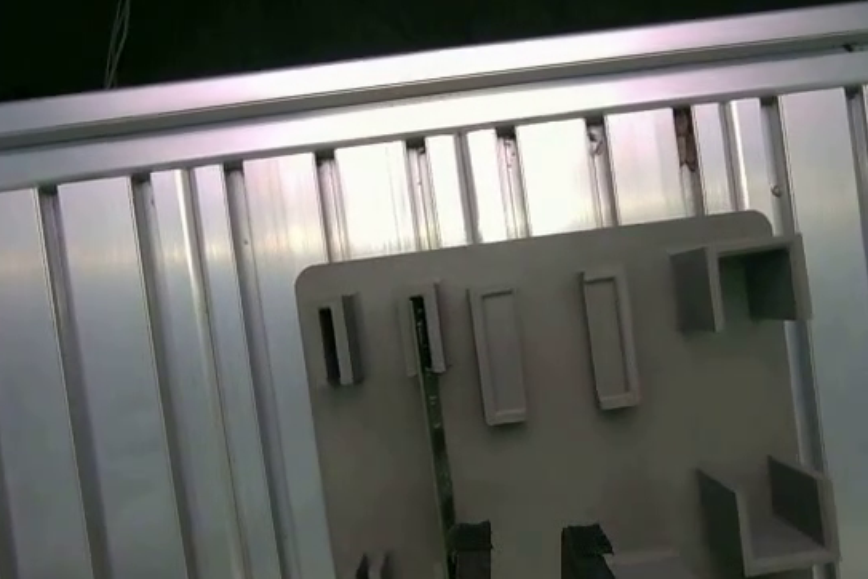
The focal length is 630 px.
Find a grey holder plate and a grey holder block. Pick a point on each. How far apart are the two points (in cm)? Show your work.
Grey holder plate: pixel (589, 408), depth ≈ 27.1 cm
Grey holder block: pixel (784, 533), depth ≈ 25.6 cm
Offset in the image plane ≈ 9.2 cm
Depth offset = 27.1 - 25.6 = 1.5 cm
Straight-line distance = √(offset in the image plane² + depth offset²) = √(9.2² + 1.5²) = 9.3 cm
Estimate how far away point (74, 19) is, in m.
1.079
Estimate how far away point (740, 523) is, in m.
0.235
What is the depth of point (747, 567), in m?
0.237
